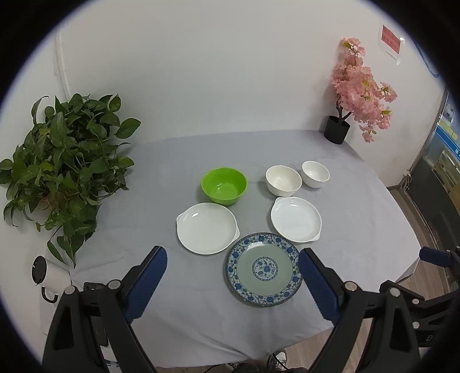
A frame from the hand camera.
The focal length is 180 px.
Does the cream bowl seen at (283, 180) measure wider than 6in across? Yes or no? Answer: no
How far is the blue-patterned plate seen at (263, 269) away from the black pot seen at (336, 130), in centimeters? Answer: roughly 70.3cm
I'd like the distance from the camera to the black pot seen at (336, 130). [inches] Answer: It's about 26.3in away.
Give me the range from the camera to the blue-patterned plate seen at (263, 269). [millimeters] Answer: 354mm.
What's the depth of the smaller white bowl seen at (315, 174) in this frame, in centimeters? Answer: Estimated at 55.4cm.
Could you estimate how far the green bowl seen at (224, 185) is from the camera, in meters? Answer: The green bowl seen at (224, 185) sits about 0.505m away.
